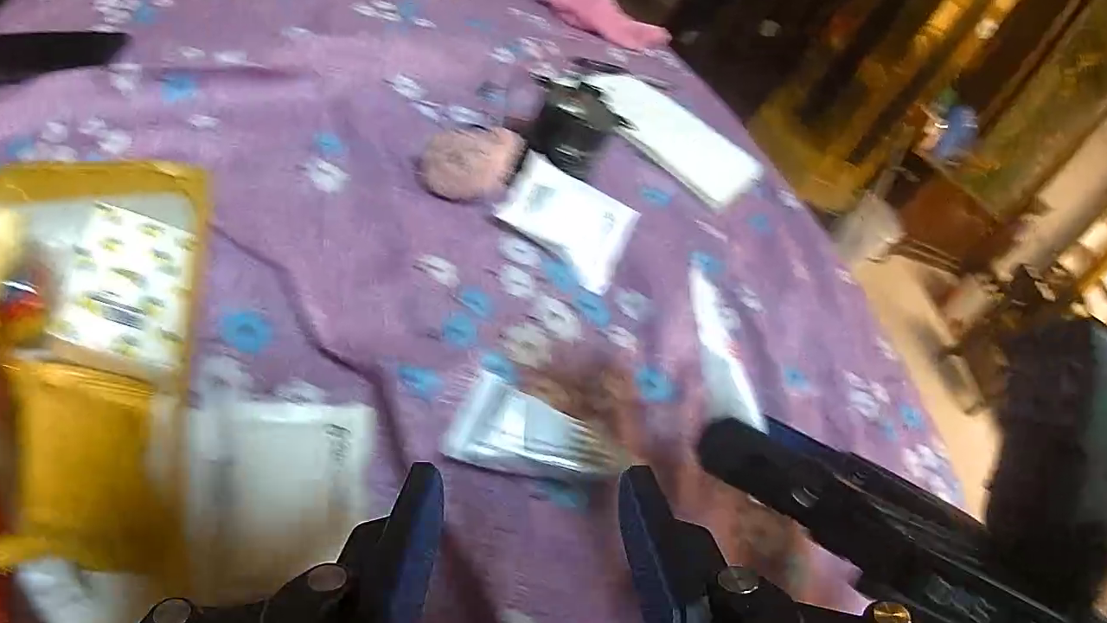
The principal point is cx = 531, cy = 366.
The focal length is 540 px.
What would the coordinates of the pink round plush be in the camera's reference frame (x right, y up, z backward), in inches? (-1.4, 4.2, -11.2)
